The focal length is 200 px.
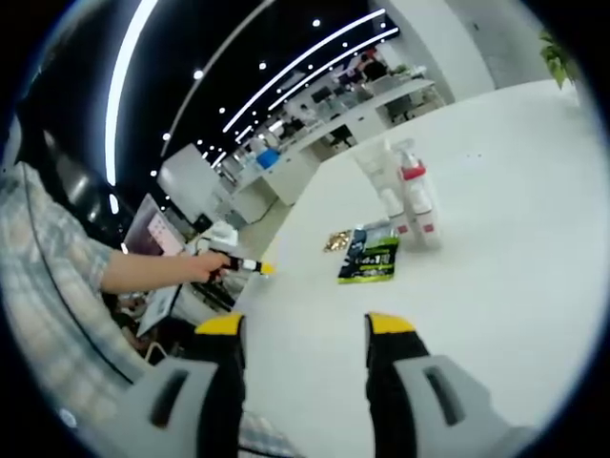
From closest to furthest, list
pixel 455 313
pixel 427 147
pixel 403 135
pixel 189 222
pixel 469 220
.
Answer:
1. pixel 455 313
2. pixel 469 220
3. pixel 427 147
4. pixel 403 135
5. pixel 189 222

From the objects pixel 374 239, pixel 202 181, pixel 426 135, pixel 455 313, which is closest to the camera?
pixel 455 313

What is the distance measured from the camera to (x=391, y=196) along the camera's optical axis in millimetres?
267

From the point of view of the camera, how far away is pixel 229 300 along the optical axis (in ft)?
2.542

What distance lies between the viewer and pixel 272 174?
2897 millimetres

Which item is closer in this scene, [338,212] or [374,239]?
[374,239]

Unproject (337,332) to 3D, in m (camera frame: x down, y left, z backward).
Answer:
(0.166, -0.051, -0.281)

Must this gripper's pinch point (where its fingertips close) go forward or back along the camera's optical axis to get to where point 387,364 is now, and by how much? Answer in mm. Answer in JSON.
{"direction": "back", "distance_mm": 68}

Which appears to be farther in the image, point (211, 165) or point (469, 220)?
point (211, 165)

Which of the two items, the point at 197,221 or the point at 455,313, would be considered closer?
the point at 455,313

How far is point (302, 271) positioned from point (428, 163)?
0.442 metres

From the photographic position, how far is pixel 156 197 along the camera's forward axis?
413.8 cm

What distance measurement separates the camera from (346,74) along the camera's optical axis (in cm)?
358.0

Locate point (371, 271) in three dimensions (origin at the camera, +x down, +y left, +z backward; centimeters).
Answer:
(7.8, -11.5, -33.0)

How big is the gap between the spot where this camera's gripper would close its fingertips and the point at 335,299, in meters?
0.229

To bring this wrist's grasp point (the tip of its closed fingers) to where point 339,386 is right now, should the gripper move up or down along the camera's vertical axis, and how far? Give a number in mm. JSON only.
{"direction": "down", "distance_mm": 160}

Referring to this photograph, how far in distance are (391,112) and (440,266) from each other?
3.100 m

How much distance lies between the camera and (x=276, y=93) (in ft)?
15.585

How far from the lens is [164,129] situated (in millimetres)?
2839

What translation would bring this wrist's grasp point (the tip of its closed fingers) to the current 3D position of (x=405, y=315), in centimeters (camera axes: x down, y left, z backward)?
(6.6, -12.7, -10.3)

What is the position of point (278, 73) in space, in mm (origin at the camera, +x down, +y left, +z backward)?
(-3826, 662, -3889)

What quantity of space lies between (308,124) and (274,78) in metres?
1.645

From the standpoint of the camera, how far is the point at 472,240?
0.228 metres

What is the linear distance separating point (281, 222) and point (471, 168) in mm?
2791

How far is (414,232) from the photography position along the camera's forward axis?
27.9cm

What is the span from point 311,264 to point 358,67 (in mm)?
4888

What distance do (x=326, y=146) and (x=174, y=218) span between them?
161.69 inches
